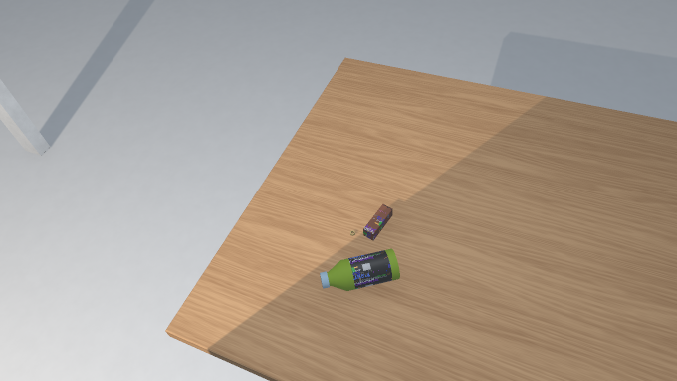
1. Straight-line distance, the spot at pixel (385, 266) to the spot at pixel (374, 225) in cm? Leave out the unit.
12
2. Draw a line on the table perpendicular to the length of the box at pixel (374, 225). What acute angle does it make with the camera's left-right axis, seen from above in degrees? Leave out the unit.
39
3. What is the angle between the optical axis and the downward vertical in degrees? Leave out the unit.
39
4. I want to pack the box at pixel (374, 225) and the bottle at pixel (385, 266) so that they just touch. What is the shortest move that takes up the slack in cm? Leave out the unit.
5
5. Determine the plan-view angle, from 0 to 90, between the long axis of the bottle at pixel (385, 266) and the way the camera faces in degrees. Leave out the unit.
81
